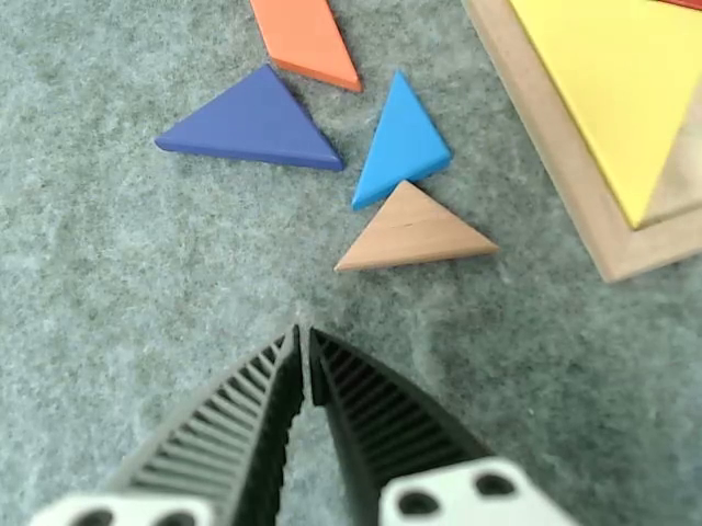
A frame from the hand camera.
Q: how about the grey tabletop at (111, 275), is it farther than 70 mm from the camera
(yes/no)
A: Yes
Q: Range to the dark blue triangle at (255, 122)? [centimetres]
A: That's 15.9 cm.
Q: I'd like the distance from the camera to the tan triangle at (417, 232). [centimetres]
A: Estimated at 14.5 cm.
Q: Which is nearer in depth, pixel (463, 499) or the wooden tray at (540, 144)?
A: The nearer one is pixel (463, 499).
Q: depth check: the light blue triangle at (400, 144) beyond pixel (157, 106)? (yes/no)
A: No
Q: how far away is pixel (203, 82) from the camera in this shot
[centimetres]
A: Looks like 17.7 cm.
